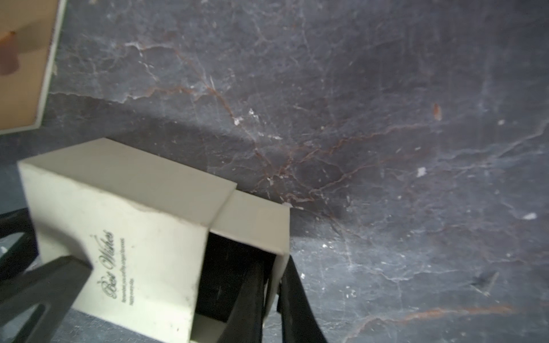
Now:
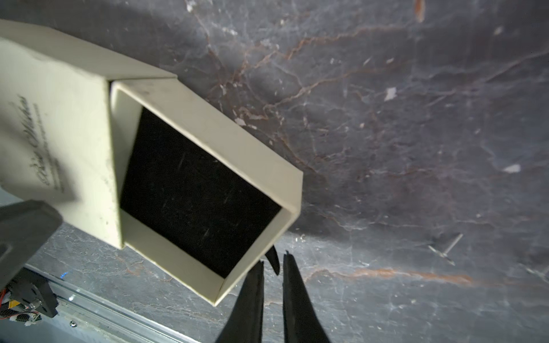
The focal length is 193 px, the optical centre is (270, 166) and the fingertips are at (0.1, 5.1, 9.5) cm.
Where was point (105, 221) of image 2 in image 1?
[176, 328]
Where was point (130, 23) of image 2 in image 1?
[178, 136]
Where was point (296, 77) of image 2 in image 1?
[337, 166]
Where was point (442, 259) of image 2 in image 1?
[484, 294]
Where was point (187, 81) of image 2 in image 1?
[236, 179]
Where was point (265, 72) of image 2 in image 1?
[309, 165]
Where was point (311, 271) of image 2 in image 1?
[364, 322]
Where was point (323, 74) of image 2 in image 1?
[362, 163]
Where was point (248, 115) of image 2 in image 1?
[295, 199]
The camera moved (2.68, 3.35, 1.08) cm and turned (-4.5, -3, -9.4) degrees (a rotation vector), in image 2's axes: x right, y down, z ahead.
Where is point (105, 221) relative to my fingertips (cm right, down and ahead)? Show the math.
Same point in image 1: (176, 328)
Lens distortion: small
With the camera's turn undone = (176, 328) rotated by (4.5, 3, 9.4) degrees = (171, 285)
Shift in x = 171 − 105 = 66 px
Pixels from centre = 171 − 270 = -99 px
Depth = (focal length × move right − pixels from centre × move ahead) / shift = (193 × 2.68 − (-99) × 1.08) / 66 = (517.24 − (-106.92)) / 66 = 624.16 / 66 = 9.5 cm
Right of the camera ≈ -8.1 cm
Down from the camera ≈ 2.5 cm
Offset = (right, down, depth) − fingertips = (-8.1, 2.5, 9.5) − (0.1, 5.1, 9.5) = (-8.2, -2.6, 0.0) cm
Between the fingers? no
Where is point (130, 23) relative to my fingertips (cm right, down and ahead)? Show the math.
Same point in image 1: (178, 136)
Lens distortion: small
With the camera's turn undone = (178, 136) rotated by (4.5, 3, 9.4) degrees = (196, 107)
Shift in y = 107 − 23 = 84 px
Pixels from centre = 107 − 166 = -59 px
Depth = (focal length × move down − pixels from centre × move ahead) / shift = (193 × 3.35 − (-59) × 1.08) / 84 = (646.55 − (-63.72)) / 84 = 710.27 / 84 = 8.5 cm
Right of the camera ≈ -6.2 cm
Down from the camera ≈ -5.9 cm
Offset = (right, down, depth) − fingertips = (-6.2, -5.9, 8.5) − (0.1, 5.1, 9.5) = (-6.3, -11.0, -1.0) cm
Between the fingers? no
